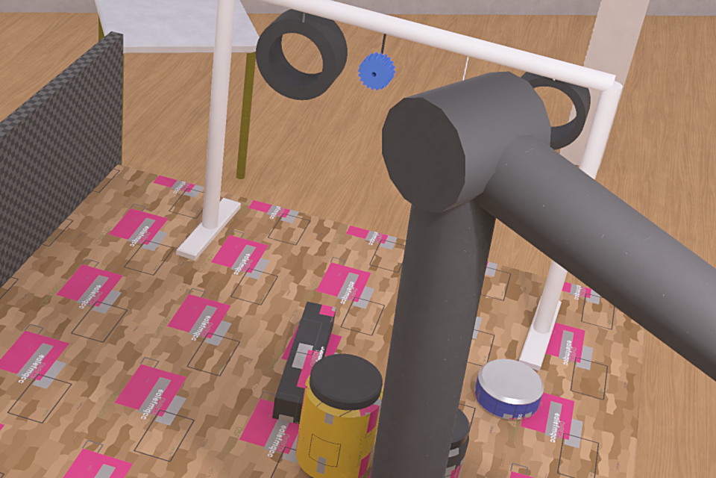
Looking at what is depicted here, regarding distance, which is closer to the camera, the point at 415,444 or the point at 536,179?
the point at 536,179

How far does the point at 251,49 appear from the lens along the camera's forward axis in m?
3.20

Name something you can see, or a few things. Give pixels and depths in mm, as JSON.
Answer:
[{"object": "jar", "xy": [339, 417], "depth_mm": 1207}, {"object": "can", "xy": [509, 389], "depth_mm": 1397}]

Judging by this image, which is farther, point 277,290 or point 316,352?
point 277,290

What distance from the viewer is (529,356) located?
4.902 ft

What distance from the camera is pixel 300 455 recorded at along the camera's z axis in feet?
4.18

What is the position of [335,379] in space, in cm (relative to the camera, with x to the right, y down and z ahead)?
(-2.4, 15.5, 122.7)

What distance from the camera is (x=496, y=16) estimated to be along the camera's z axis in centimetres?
485.7

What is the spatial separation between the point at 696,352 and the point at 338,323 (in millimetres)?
742

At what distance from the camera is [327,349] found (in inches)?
57.80

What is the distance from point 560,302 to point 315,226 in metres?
0.39

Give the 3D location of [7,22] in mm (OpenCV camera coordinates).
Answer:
(-1310, -810, 4146)

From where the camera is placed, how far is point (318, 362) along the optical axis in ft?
4.09

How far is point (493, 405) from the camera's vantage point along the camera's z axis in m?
1.39

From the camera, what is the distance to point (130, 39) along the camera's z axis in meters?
3.11

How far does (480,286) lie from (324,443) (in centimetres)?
38.7

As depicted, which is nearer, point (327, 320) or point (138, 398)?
point (138, 398)

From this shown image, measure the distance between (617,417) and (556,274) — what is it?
20.2 cm
